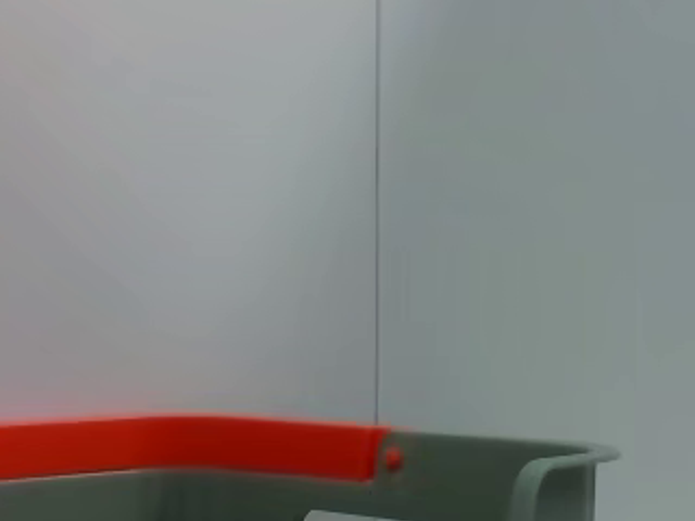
- Please tell me the depth of point (641,215) as seen from the camera.
- I'd estimate 34.9 inches.
- From where this photo was taken, how far away is point (468,250)?
- Somewhere near 30.2 inches.
- how far away is point (140,140) from the camera in this shot
- The camera is 24.3 inches from point (140,140).
- Which object lies further away from the lens, point (248,396) or point (533,483)?
- Point (248,396) is the farther one.
